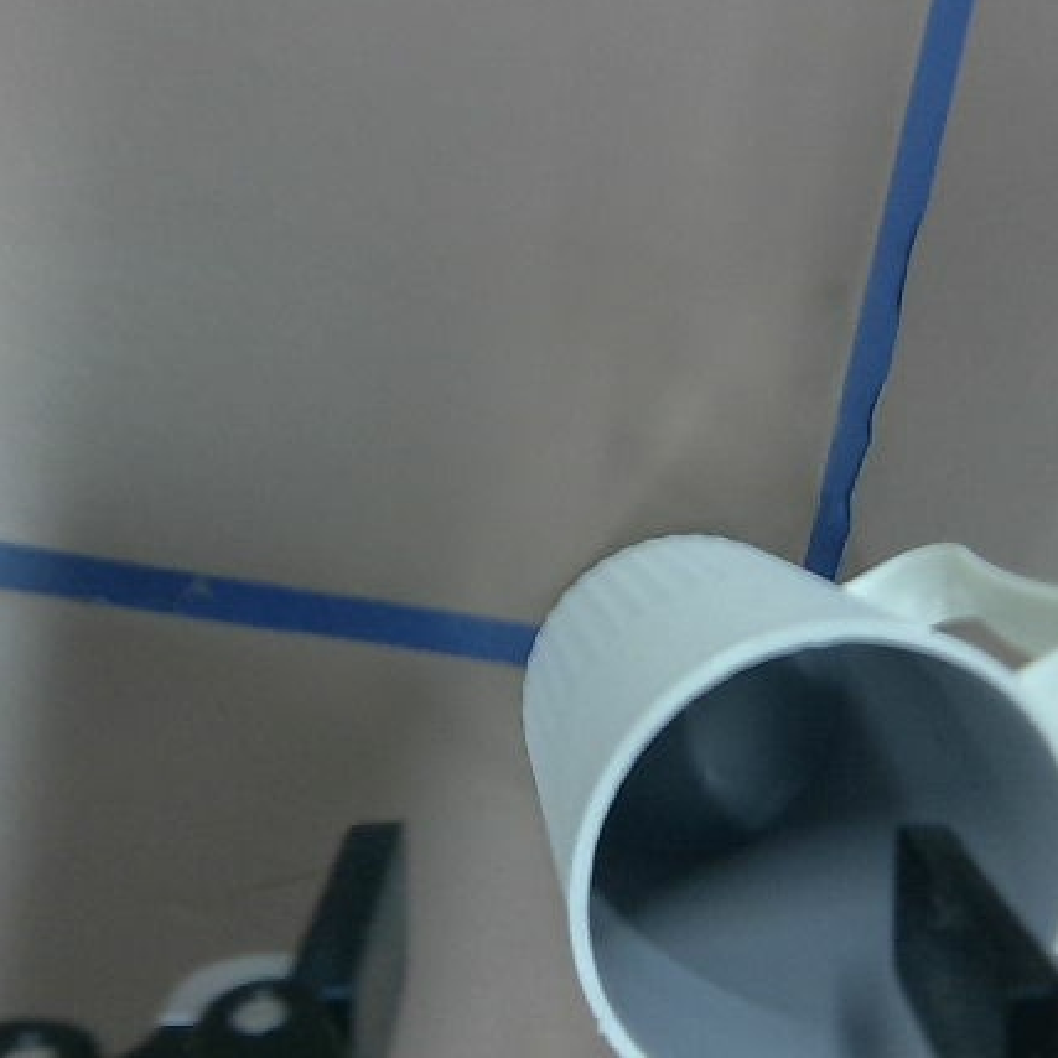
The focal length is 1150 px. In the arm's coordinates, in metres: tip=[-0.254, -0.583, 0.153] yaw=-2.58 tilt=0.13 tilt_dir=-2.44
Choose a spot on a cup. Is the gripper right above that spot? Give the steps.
Cup: at (739, 722)
Going straight down, the gripper lands at: (589, 754)
Gap right in the image ≈ 0.053 m
Gap up in the image ≈ -0.021 m, after correcting for the viewing angle (in raw pixels, the point is above the landing spot)
Image right, in the arm's axes = (cos(yaw), sin(yaw)) = (cos(-2.58), sin(-2.58)) = (-0.846, -0.533)
Image up, in the arm's axes = (-sin(yaw), cos(yaw)) = (0.533, -0.846)
Move = gap right × image right + gap up × image up = 0.053 × (-0.846, -0.533) + (-0.021) × (0.533, -0.846) = (-0.056, -0.010) m
Goal = tip + move = (-0.254, -0.583) + (-0.056, -0.010) = (-0.310, -0.593) m
Length of the move = √((-0.056)² + (-0.010)²) = 0.057 m
Lined up (within 0.02 m)? 0.057 ≥ 0.02, so no
